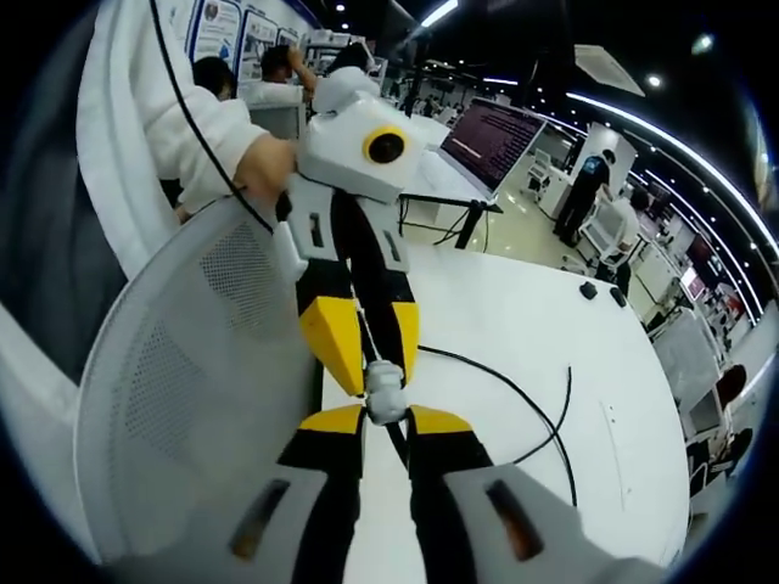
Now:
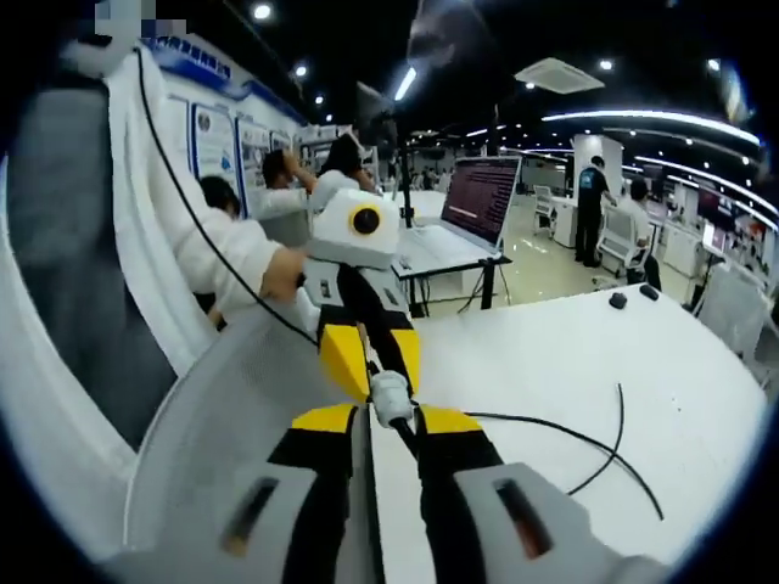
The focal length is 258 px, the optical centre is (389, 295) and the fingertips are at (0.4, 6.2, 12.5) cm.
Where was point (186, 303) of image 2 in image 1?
[149, 188]
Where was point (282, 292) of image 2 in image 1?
[259, 190]
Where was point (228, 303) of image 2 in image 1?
[196, 190]
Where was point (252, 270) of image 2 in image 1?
[228, 153]
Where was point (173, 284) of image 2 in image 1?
[136, 165]
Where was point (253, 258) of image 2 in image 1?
[232, 140]
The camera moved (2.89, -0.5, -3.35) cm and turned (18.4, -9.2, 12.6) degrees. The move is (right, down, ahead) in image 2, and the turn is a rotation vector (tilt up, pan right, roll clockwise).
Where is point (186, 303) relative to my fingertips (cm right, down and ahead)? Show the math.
Same point in image 1: (149, 188)
Lens distortion: too large to triangulate
Depth ≈ 20.8 cm
Right of the camera ≈ -21.2 cm
Down from the camera ≈ 0.9 cm
From the fingertips = (right, down, depth) − fingertips = (-21.2, 0.9, 20.8) − (0.4, 6.2, 12.5) = (-21.6, -5.3, 8.3) cm
Would closing now pinch that exact spot? no
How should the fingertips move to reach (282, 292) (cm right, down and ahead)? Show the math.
Same point in image 1: (259, 190)
Lens distortion: too large to triangulate
Depth ≈ 28.1 cm
Right of the camera ≈ -12.4 cm
Down from the camera ≈ -0.3 cm
From the fingertips = (right, down, depth) − fingertips = (-12.4, -0.3, 28.1) − (0.4, 6.2, 12.5) = (-12.8, -6.5, 15.6) cm
Would closing now pinch that exact spot? no
